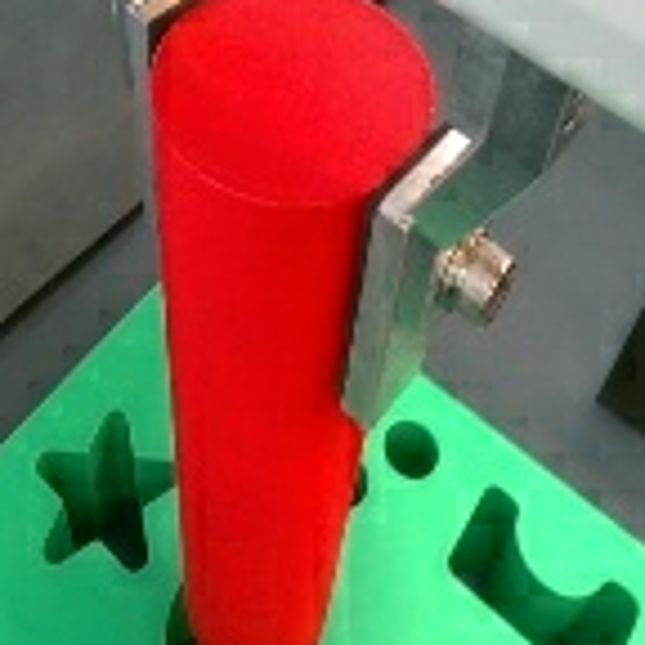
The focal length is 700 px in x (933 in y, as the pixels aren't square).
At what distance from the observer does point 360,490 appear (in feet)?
0.93

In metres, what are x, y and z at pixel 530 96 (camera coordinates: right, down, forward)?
(0.028, -0.023, 0.103)

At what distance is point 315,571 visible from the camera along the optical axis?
182 mm

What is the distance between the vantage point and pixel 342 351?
134 millimetres

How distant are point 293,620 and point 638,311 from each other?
0.30m

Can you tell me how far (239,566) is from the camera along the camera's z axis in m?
0.17

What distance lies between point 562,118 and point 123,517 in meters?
0.25

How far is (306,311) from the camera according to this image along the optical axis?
12.2cm

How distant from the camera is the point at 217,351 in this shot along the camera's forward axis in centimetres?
13.1

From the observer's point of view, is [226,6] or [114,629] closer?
[226,6]

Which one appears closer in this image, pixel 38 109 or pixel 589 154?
pixel 38 109

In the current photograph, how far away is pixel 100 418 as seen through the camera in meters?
0.27

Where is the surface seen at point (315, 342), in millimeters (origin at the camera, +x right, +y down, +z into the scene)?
(-1, 3, 128)

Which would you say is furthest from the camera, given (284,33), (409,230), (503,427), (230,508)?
(503,427)

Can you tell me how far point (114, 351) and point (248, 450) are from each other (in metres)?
0.17

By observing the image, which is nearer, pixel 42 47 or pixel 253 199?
pixel 253 199

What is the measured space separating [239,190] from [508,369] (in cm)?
29.6

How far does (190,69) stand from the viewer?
0.410ft

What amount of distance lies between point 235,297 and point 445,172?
3.7 cm

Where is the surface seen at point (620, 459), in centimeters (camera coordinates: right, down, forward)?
(14.5, 5.1, 36.1)

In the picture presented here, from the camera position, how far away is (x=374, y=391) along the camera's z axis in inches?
5.12

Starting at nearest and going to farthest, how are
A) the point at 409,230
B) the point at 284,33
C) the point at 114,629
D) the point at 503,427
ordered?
the point at 409,230 < the point at 284,33 < the point at 114,629 < the point at 503,427
